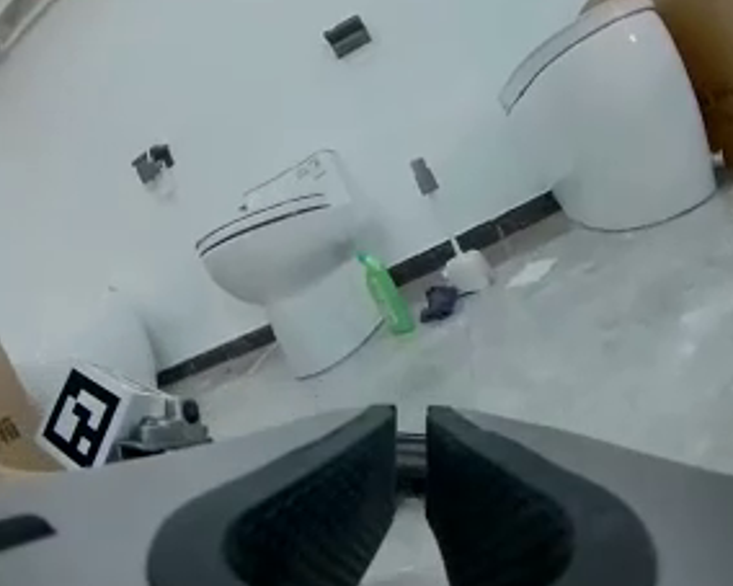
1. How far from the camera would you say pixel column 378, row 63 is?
143cm.
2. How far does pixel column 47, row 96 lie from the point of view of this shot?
Its depth is about 186cm.
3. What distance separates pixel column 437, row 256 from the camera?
Estimated at 160cm.
